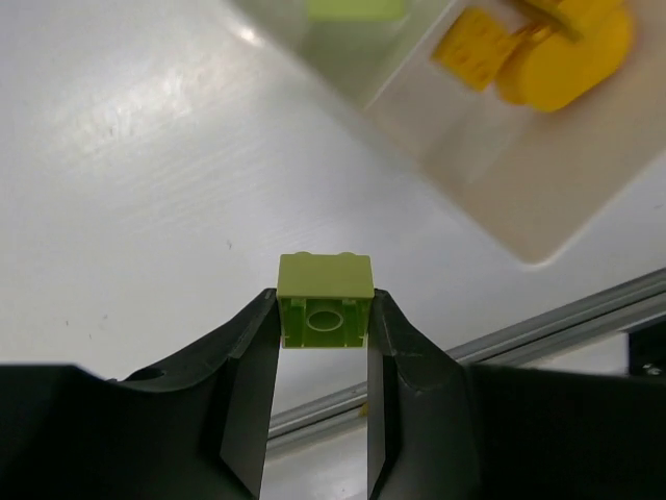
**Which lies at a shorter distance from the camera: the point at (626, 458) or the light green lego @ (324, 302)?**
the point at (626, 458)

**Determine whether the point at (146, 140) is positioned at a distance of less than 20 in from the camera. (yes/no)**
yes

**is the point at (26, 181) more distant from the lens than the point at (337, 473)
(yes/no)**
no

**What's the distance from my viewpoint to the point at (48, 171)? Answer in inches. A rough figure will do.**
roughly 10 in

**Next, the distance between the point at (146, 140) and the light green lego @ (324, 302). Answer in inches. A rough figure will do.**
roughly 7 in

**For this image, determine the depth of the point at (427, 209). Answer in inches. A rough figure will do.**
roughly 11 in

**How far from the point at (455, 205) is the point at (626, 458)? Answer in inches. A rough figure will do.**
roughly 10 in

